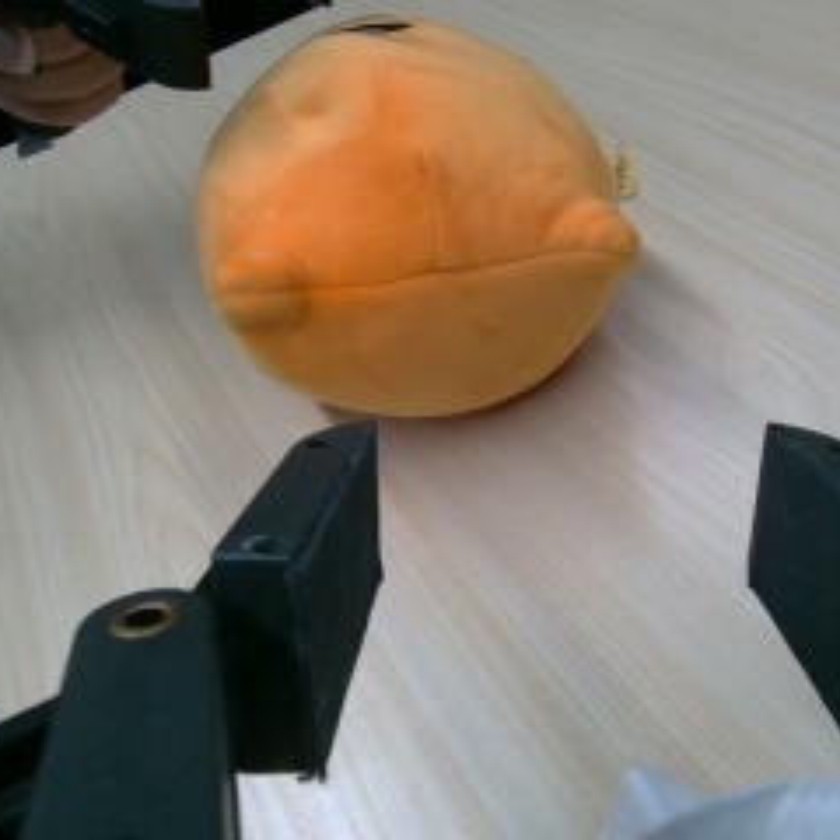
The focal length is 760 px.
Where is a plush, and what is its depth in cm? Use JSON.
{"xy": [418, 243], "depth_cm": 18.6}
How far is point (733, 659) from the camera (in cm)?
18.3
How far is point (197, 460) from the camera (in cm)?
26.7
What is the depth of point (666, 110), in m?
0.363
